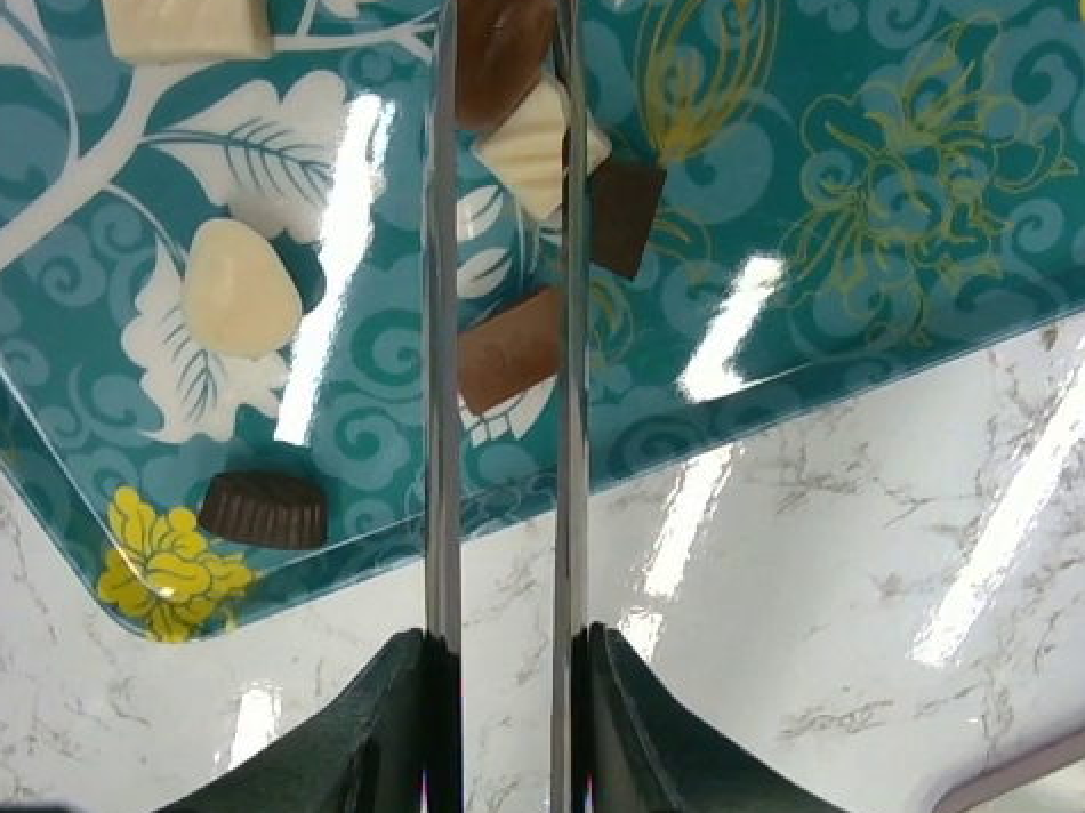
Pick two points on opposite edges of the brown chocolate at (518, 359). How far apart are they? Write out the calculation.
Physical size ≈ 2.1 cm
Edge pixels: (494, 315), (533, 385)
Size in the image = √((533 − 494)² + (385 − 315)²) = 80 px
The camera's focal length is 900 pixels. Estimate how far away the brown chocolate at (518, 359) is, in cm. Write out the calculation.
Distance = focal length × physical size ÷ size in the image = 900 × 2.1 ÷ 80 = 23.6 cm
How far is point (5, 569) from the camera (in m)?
0.285
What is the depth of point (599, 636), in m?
0.135
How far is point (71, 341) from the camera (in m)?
0.249
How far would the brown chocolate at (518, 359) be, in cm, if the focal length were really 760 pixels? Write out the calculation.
Distance = focal length × physical size ÷ size in the image = 760 × 2.1 ÷ 80 = 19.9 cm
